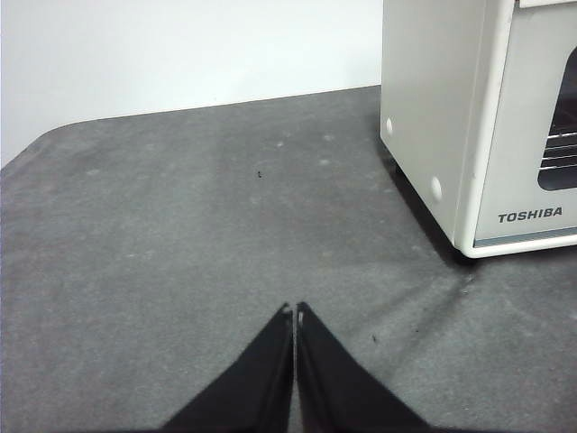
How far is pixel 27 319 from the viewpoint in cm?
30.2

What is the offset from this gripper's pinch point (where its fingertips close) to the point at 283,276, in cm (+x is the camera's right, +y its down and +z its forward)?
(-0.9, 1.9, 18.2)

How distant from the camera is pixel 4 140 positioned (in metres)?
0.69

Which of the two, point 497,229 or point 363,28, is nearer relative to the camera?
point 497,229

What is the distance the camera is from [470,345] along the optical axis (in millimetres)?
245

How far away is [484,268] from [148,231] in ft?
0.96

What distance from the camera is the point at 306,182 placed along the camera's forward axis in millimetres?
438

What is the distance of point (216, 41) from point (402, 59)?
404 millimetres

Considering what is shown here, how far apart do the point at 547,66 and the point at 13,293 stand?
398 mm

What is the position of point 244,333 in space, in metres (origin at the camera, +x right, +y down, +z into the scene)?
(-0.033, 0.077, 0.271)

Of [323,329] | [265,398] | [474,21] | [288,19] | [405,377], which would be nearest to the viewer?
[265,398]

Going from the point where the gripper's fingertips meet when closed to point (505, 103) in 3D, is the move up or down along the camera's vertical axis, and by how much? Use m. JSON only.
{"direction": "up", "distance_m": 0.086}

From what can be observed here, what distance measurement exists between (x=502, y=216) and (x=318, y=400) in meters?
0.23

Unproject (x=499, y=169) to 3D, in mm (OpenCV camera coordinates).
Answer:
(117, -28, 237)

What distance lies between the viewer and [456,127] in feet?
0.81

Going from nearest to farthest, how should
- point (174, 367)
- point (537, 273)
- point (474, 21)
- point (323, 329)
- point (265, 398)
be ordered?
1. point (265, 398)
2. point (323, 329)
3. point (474, 21)
4. point (174, 367)
5. point (537, 273)

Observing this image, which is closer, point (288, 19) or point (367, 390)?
point (367, 390)

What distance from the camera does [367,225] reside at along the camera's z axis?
0.36 metres

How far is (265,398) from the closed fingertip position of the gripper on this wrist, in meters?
0.06

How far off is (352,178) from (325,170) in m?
0.04

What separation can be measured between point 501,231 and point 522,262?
5.6 centimetres

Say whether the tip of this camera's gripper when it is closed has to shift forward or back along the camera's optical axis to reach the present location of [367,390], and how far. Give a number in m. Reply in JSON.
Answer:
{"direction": "back", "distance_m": 0.058}

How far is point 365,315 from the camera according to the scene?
27.3cm

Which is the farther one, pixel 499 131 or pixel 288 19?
pixel 288 19

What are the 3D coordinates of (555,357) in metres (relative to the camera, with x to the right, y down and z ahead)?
(0.148, 0.080, 0.233)

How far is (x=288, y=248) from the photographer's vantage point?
1.125ft

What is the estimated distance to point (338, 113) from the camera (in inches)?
23.91
